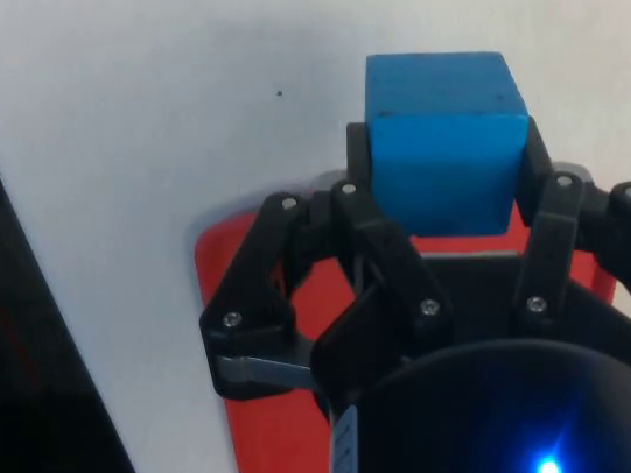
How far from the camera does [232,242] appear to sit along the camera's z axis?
0.435 metres

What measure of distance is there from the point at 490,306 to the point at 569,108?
0.928 ft

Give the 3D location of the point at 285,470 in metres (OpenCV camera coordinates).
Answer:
(-0.024, 0.186, 0.564)

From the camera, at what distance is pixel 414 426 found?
111 mm

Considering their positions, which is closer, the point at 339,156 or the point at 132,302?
the point at 339,156

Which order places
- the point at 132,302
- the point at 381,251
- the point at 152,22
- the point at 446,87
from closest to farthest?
the point at 381,251 → the point at 446,87 → the point at 152,22 → the point at 132,302

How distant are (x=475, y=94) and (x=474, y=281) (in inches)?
2.82

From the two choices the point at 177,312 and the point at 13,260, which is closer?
the point at 177,312

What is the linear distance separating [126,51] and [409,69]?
20.5 cm

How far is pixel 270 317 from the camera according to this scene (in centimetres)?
15.3

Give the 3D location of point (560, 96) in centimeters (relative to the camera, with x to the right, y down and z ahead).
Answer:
(13.4, -7.7, 38.7)

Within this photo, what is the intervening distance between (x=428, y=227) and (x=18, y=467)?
1631mm

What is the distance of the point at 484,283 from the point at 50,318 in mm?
1505

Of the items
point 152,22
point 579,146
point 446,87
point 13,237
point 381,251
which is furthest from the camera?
point 13,237

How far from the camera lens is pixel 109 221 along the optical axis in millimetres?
437

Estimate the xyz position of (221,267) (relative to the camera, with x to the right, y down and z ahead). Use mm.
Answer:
(-59, 19, 447)

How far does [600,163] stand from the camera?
16.16 inches

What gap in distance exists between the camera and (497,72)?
0.704 feet

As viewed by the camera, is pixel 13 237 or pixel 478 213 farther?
pixel 13 237

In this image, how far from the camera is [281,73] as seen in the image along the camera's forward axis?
1.252ft

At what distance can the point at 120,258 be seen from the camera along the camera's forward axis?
0.452 metres

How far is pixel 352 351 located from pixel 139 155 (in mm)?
302

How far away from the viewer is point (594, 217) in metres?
0.181
